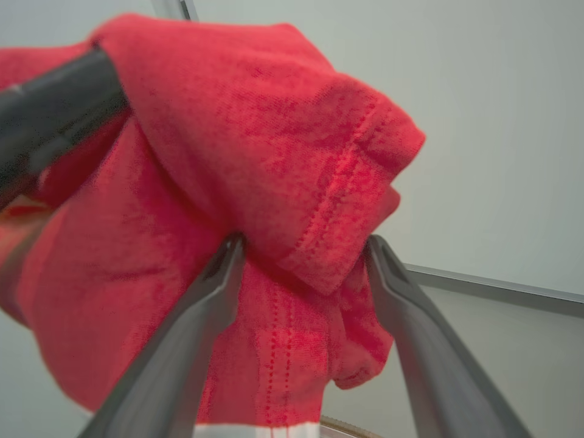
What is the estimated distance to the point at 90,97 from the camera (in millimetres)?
73

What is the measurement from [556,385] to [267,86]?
2.305 ft

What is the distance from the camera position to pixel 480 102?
47.4cm

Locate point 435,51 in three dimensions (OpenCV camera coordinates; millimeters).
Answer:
(229, -268, 468)

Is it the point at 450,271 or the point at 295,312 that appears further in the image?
the point at 450,271

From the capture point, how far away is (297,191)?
0.299 feet

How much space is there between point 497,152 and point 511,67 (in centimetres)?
13.5

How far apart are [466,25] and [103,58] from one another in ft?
1.738

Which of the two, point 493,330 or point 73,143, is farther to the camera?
point 493,330

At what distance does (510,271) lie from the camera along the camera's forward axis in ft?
1.948

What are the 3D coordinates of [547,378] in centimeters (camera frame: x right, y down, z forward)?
(45.2, 28.3, 51.1)

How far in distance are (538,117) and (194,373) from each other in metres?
0.583

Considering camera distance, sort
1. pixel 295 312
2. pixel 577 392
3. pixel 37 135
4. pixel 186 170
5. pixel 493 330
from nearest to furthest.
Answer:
pixel 37 135, pixel 186 170, pixel 295 312, pixel 577 392, pixel 493 330

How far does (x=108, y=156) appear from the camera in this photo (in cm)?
8.7

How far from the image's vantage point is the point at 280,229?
0.095 meters

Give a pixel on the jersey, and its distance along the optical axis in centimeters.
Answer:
(282, 152), 8.7 centimeters

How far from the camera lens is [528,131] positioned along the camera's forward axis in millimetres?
461

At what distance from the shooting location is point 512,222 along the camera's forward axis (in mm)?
545
